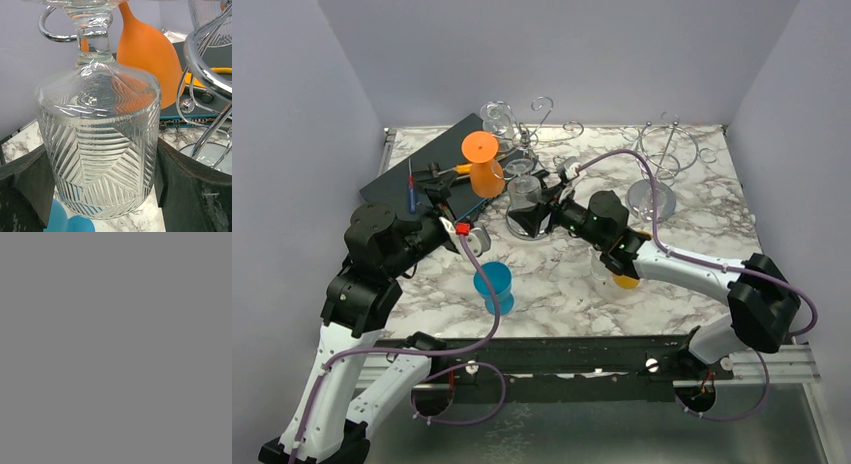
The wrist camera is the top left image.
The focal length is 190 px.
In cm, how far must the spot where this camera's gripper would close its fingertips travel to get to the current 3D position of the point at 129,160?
6.2

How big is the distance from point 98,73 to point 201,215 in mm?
70

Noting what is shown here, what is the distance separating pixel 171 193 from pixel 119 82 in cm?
6.5

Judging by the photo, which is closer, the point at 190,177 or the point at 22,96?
the point at 190,177

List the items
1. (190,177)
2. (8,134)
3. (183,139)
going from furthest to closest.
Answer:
(8,134) > (183,139) > (190,177)

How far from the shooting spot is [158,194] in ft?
0.43

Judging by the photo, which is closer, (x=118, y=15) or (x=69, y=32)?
(x=69, y=32)

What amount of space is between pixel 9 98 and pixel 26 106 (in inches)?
2.30

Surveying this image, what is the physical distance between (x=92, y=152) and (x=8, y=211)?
0.04 meters

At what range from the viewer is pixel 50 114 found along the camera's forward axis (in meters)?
0.08

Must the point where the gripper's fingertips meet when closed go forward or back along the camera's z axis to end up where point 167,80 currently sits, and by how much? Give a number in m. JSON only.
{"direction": "forward", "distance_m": 0.080}

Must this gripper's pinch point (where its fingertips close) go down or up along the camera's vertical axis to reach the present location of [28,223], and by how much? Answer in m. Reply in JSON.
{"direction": "down", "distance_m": 0.031}

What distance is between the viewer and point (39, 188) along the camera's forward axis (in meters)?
0.10

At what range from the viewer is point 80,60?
0.09 meters

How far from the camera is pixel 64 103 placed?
0.08m

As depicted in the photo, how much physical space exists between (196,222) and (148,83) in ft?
0.20

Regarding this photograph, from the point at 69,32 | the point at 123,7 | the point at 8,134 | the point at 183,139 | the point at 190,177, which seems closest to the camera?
the point at 190,177

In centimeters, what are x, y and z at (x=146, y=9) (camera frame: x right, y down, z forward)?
(11.2, -38.6, 68.6)

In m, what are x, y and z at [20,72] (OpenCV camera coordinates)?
(-0.281, -0.127, 0.553)

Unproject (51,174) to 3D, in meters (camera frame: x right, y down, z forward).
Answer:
(-0.042, 0.038, 0.122)

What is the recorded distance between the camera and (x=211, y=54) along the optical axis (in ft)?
1.62

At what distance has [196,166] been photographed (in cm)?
8.8

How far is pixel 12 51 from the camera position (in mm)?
515

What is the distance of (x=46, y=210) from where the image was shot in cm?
11.3

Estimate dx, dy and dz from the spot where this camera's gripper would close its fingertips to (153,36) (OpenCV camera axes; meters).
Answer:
(0.047, -0.106, 0.057)

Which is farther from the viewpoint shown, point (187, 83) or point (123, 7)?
point (187, 83)

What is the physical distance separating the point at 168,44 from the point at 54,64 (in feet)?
1.51
